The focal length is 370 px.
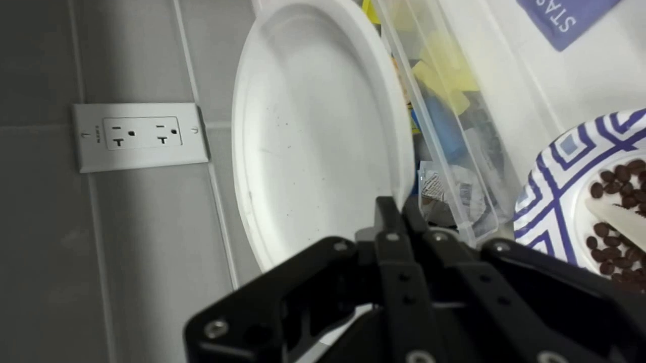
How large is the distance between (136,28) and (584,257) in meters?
0.478

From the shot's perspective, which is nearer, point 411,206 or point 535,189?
point 411,206

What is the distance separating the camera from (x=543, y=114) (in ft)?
0.960

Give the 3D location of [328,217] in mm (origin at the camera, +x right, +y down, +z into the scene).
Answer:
(2, 24, 256)

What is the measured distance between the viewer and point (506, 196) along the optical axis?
0.999 ft

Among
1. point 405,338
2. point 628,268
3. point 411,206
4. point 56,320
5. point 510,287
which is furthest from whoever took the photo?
point 56,320

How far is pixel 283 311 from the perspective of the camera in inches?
3.72

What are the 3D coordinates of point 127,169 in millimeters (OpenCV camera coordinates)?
(-187, -13, 350)

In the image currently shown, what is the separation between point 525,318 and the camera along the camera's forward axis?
8.0 cm

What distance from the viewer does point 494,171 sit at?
1.031 ft

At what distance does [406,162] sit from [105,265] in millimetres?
277

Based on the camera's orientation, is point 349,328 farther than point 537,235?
No

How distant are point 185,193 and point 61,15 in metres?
0.218

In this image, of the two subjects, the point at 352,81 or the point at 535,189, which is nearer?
the point at 352,81

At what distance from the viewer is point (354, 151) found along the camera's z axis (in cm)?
22.5

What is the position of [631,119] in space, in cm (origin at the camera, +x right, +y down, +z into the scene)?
(17.8, -3.7, 21.6)

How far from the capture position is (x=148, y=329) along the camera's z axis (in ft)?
1.035

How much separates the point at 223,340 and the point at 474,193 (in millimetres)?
274

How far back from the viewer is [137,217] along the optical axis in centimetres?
34.0

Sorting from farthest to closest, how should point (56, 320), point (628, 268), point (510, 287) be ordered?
point (56, 320) > point (628, 268) > point (510, 287)

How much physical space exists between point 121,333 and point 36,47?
0.911 ft

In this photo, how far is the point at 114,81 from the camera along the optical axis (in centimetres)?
37.3

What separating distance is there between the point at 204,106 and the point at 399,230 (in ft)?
1.124
